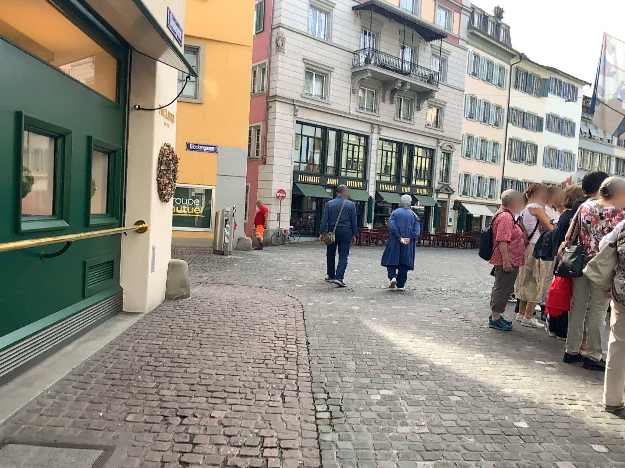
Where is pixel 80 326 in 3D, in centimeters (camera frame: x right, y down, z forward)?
(-195, 79, 447)

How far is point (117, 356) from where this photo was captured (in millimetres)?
4215

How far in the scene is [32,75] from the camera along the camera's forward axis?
3.58 m

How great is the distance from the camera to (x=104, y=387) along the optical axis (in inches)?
140

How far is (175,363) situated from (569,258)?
343cm

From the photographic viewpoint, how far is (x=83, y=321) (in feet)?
14.9

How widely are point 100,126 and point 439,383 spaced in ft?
12.2

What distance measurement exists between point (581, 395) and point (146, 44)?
4398mm

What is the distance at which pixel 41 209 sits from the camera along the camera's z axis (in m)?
4.14

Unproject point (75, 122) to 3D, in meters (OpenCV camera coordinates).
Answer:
(-1.91, -0.93, 4.28)

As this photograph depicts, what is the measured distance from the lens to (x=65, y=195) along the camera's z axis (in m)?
4.20

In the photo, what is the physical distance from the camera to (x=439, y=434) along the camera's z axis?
3.07 m

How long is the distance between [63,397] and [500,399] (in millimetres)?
2919

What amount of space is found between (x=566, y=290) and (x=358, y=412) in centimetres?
233

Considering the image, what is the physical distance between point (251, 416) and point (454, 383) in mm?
1634

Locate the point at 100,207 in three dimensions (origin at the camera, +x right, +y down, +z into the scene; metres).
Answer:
(-1.95, -0.25, 4.89)

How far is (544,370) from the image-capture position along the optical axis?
4289 mm

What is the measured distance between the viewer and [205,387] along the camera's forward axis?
3.71m
